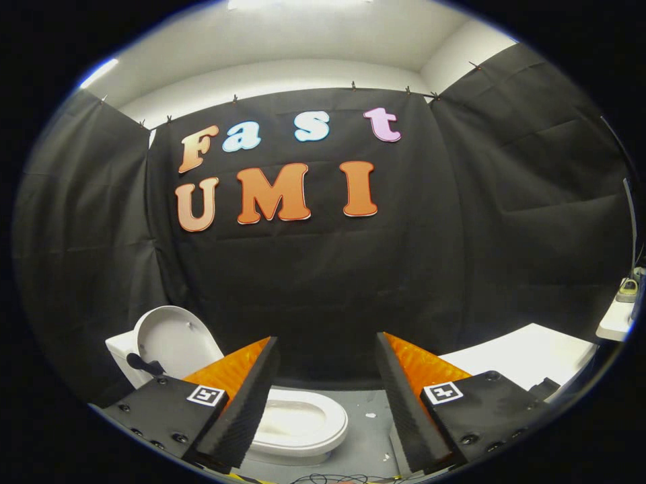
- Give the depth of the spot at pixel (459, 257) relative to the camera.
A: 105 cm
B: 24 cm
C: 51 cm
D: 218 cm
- A
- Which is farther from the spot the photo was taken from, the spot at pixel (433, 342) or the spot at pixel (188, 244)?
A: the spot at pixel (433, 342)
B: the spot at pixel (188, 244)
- B
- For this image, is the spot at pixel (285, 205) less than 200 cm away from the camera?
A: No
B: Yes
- B
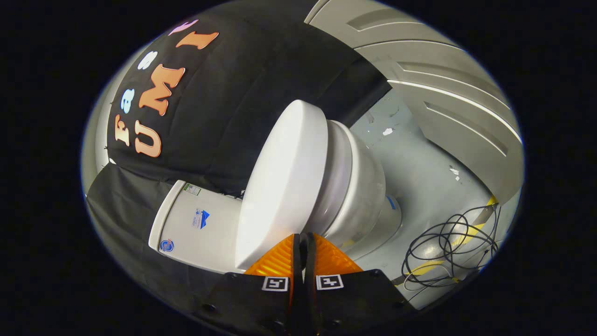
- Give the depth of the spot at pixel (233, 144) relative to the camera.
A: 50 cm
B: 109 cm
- B
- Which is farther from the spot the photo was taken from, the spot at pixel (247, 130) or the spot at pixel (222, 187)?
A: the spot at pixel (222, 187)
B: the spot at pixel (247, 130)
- A
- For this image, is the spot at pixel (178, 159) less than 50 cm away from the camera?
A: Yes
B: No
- B
